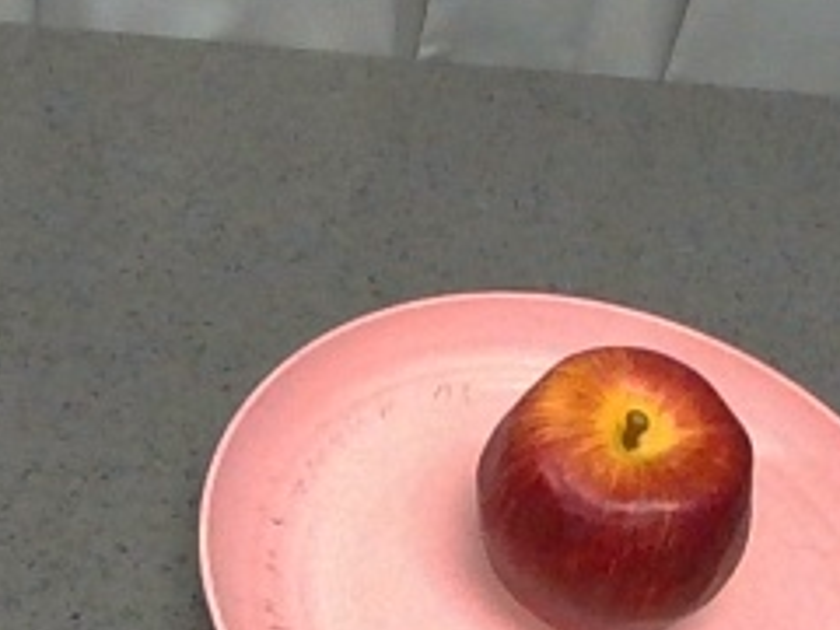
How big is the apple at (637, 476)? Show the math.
True span ≈ 8.2 cm
Endpoints: (517, 596), (718, 396)
Apparent span = √((718 − 517)² + (596 − 396)²) = 284 px
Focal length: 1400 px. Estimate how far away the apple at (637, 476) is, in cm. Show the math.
Depth = focal length × true span ÷ apparent span = 1400 × 8.2 ÷ 284 = 40.4 cm
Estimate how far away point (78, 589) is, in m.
0.43
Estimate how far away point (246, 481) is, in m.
0.45
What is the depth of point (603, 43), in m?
0.72
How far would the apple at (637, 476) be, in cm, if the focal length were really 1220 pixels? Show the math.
Depth = focal length × true span ÷ apparent span = 1220 × 8.2 ÷ 284 = 35.2 cm
